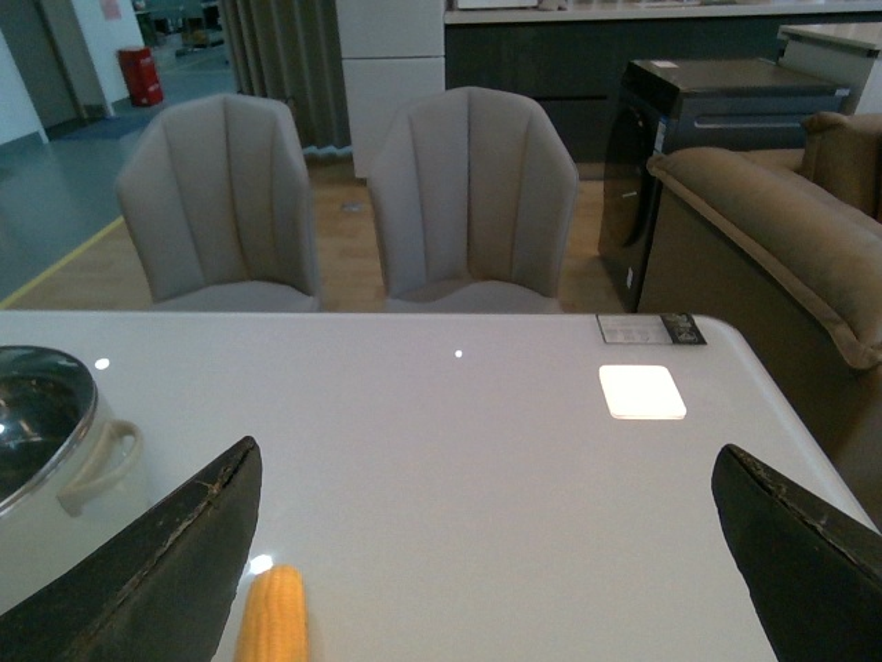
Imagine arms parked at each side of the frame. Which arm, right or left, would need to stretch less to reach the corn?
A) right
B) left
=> B)
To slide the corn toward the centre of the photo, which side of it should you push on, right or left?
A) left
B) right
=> A)
